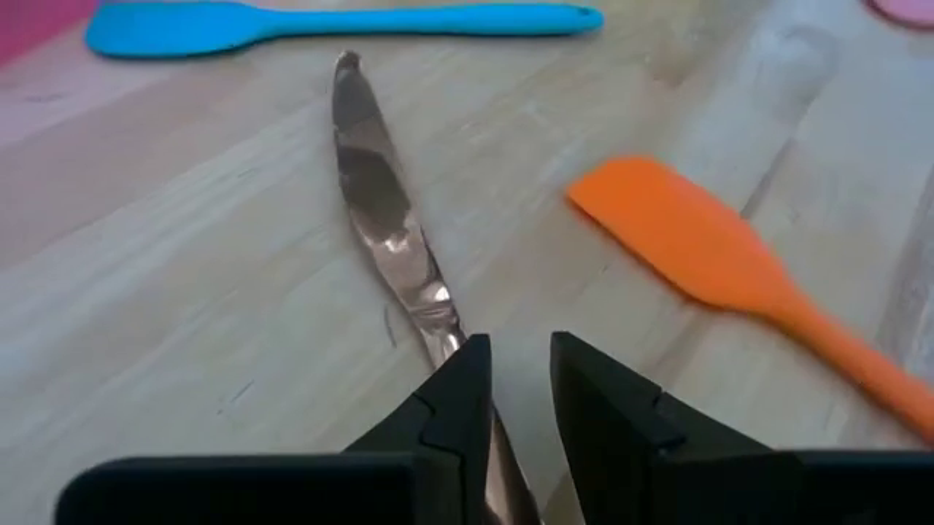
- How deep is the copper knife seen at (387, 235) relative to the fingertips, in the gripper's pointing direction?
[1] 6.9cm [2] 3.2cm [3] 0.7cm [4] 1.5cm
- 2
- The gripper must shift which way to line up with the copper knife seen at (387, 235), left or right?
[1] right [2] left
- 2
